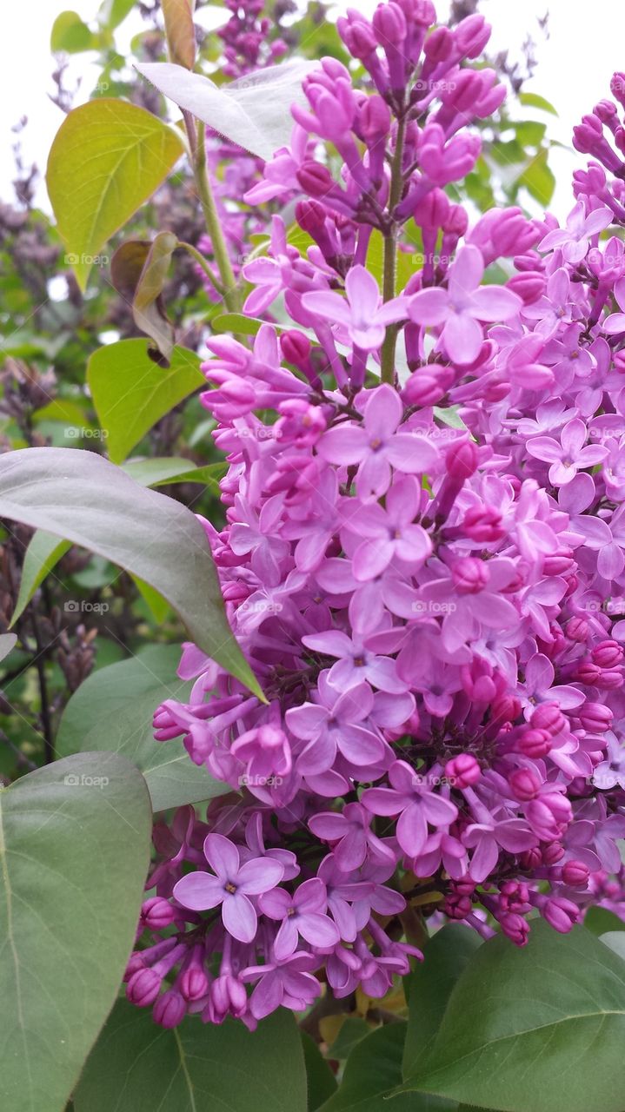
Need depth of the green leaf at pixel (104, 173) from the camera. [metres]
That's 0.361 meters.
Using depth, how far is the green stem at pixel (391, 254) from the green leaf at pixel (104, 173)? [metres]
About 0.124 meters, straight-line.
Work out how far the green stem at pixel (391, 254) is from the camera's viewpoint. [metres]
Looks like 0.260 meters.
